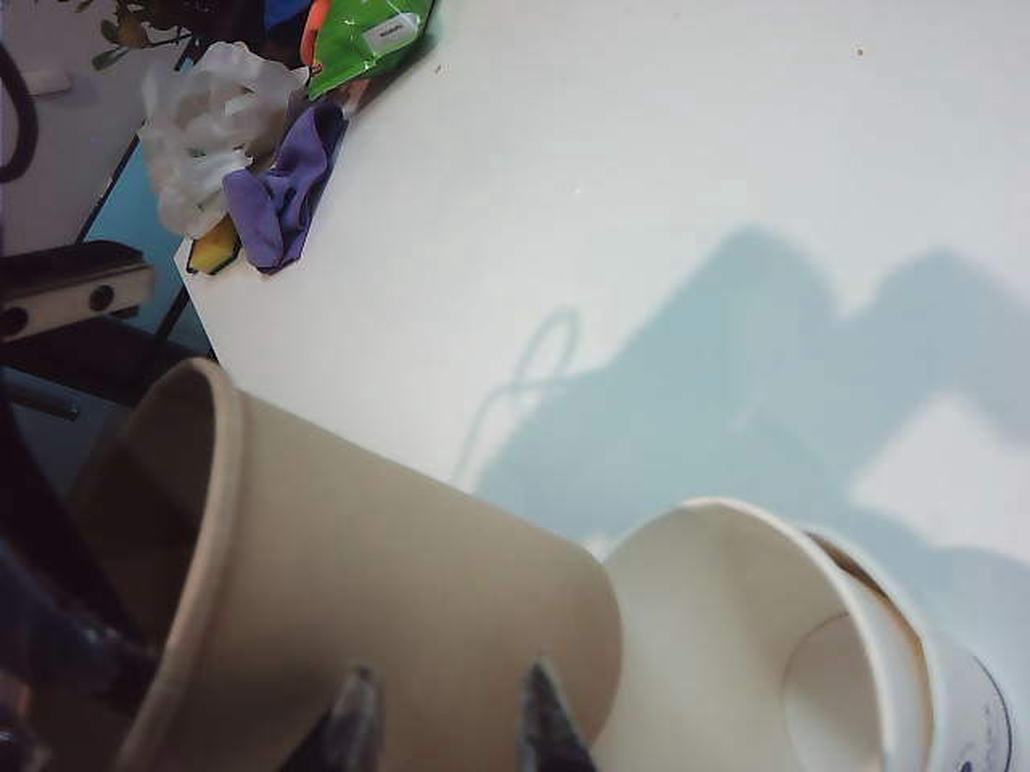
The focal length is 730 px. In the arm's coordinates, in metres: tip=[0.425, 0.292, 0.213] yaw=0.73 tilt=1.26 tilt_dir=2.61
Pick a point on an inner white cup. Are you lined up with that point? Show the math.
Inner white cup: at (770, 658)
Where the gripper would land if lowered straight down: below the image
Error right in the image ≈ -0.015 m
Error up in the image ≈ 0.025 m
Image right, in the arm's axes = (cos(yaw), sin(yaw)) = (cos(0.73), sin(0.73)) = (0.745, 0.667)
Image up, in the arm's axes = (-sin(yaw), cos(yaw)) = (-0.667, 0.745)
Move = error right × image right + error up × image up = -0.015 × (0.745, 0.667) + 0.025 × (-0.667, 0.745) = (-0.028, 0.009) m
New position = tip + move = (0.425, 0.292) + (-0.028, 0.009) = (0.397, 0.301) m
Length of the move = √((-0.028)² + 0.009²) = 0.029 m
Lined up (within 0.02 m)? 0.029 ≥ 0.02, so no
